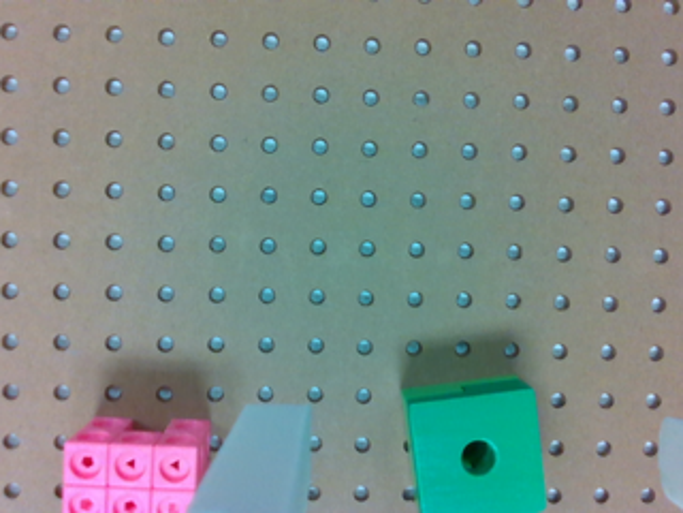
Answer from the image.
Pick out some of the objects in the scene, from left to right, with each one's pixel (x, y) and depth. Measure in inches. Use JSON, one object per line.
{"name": "pink cube block", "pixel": [86, 454], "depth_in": 11.7}
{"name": "pink cube block", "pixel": [131, 452], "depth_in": 11.7}
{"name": "pink cube block", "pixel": [180, 460], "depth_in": 11.8}
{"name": "pink cube block", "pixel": [201, 428], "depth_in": 12.8}
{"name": "green block", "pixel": [474, 445], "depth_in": 13.2}

